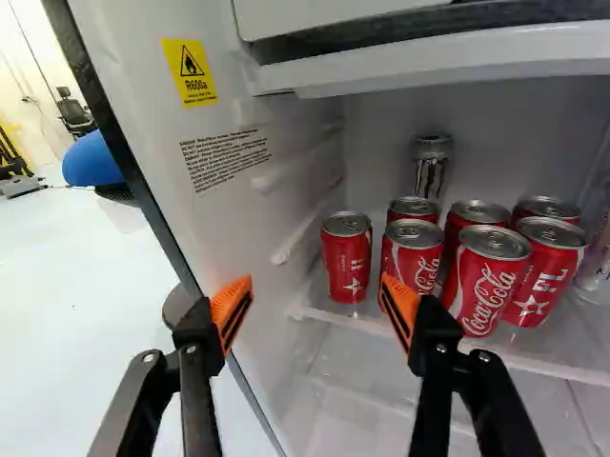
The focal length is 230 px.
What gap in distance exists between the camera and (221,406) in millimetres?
525

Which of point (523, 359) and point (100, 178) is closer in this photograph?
point (523, 359)

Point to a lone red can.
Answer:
[348, 258]

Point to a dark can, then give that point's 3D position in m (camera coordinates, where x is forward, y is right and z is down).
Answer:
[431,170], at (0.329, 0.169, -0.098)

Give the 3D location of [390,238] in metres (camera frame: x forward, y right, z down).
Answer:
(0.217, 0.072, 0.000)

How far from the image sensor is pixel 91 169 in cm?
41.0

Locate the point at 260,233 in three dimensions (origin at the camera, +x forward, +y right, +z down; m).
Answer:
(0.213, -0.051, -0.004)

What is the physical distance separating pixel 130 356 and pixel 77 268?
0.771m

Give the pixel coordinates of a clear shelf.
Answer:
[381,358]

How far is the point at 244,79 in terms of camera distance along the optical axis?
166 mm

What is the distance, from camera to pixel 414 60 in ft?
0.429

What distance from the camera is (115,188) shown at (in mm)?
431

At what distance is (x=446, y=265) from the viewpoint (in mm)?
233

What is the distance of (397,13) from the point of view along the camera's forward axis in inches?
4.68

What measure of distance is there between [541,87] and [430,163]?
0.164 meters

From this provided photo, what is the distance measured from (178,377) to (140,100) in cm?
13.4

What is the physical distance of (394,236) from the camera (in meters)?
0.219

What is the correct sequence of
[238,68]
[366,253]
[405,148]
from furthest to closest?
1. [405,148]
2. [366,253]
3. [238,68]

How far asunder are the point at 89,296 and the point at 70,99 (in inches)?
258.71

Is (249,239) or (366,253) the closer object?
(249,239)
